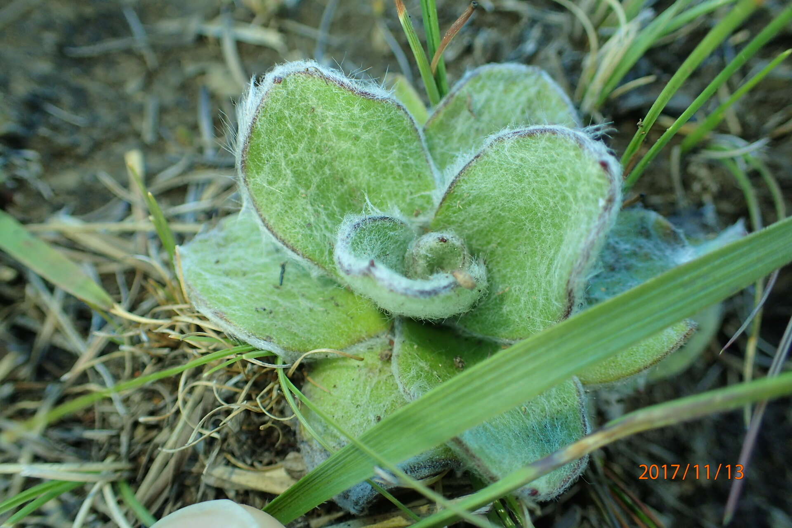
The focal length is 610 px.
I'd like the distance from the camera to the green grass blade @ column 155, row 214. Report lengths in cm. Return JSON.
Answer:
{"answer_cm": 9.1}
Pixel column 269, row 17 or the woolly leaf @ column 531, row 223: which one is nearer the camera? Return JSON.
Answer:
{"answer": "woolly leaf @ column 531, row 223"}
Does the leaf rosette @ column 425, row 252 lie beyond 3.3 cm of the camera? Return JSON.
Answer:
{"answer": true}
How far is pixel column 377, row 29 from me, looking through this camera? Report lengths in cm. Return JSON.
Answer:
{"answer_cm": 13.0}
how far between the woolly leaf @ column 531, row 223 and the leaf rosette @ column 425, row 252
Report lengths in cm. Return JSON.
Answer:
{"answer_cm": 1.4}
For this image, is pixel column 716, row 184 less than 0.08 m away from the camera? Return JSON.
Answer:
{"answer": false}
